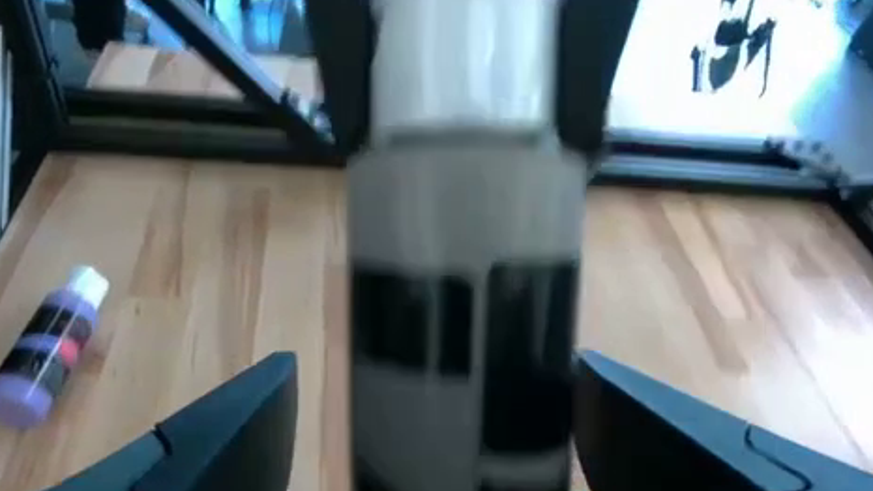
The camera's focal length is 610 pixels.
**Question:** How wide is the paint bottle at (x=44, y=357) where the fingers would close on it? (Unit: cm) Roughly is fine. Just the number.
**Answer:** 3

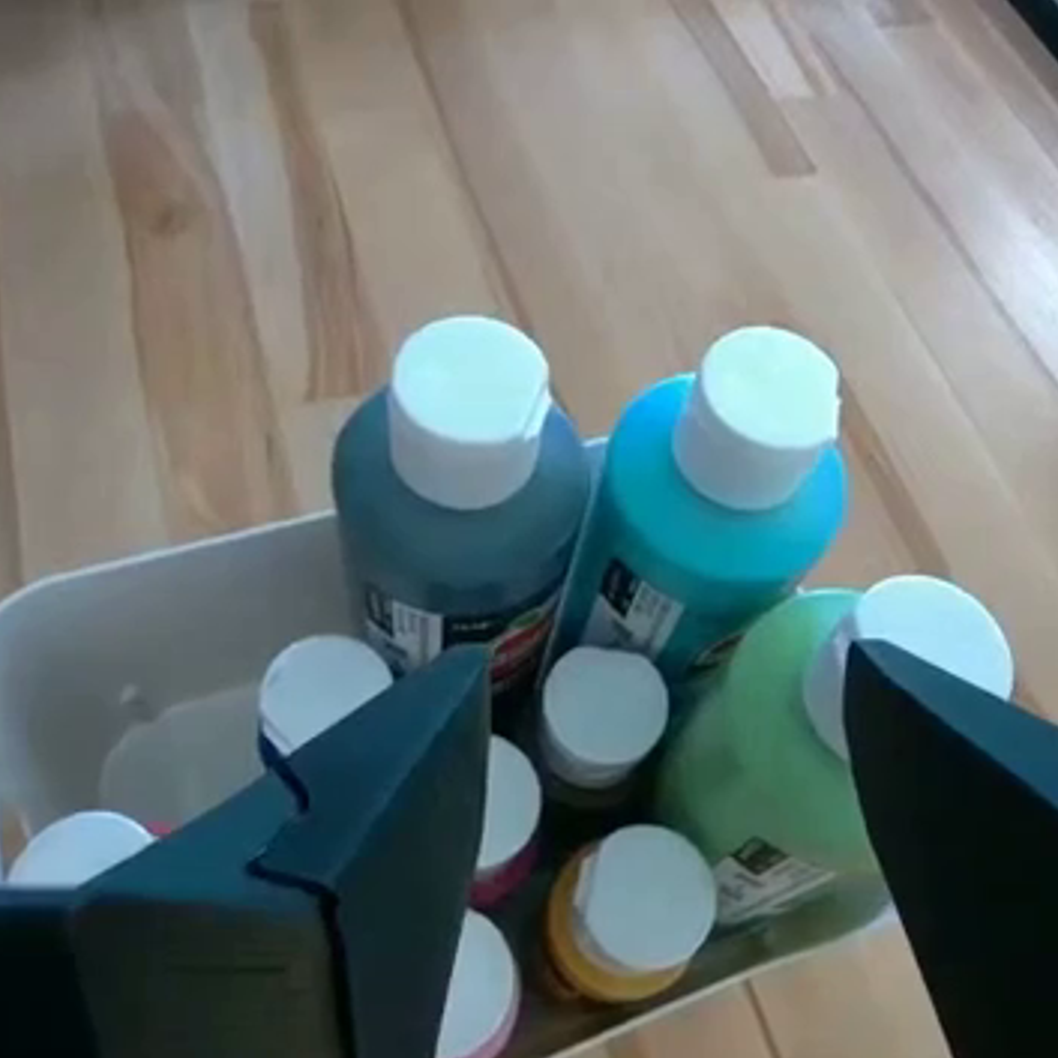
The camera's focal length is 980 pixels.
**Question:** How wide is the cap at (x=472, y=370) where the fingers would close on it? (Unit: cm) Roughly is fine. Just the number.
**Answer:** 3

